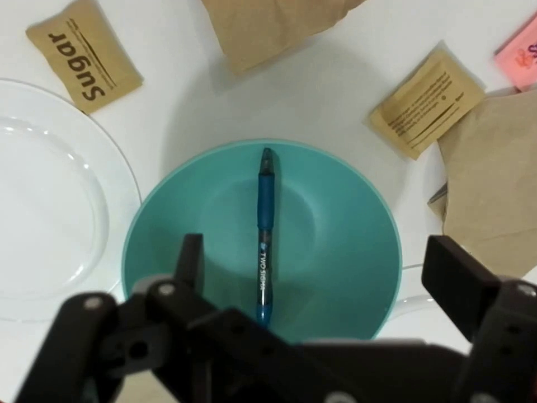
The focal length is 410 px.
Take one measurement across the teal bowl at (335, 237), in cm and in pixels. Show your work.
Actual size ≈ 16.2 cm
Edge pixels: (146, 200), (400, 273)
Apparent size = √((400 - 146)² + (273 - 200)²) = 264 px
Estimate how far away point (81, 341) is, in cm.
9.3
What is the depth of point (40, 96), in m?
0.27
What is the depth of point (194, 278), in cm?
12.7
